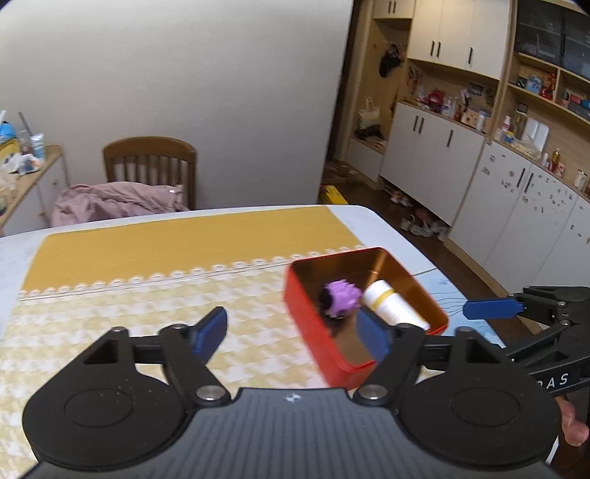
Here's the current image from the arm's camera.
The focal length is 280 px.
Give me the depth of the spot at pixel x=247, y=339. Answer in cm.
35.0 centimeters.
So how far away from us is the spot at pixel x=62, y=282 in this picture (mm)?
352 millimeters.
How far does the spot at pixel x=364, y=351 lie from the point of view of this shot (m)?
0.357 meters.
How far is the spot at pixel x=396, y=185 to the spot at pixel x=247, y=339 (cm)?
251.7 centimeters.
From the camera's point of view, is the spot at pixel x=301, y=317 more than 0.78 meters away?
No.
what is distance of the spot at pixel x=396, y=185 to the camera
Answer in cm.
251.2 centimeters.
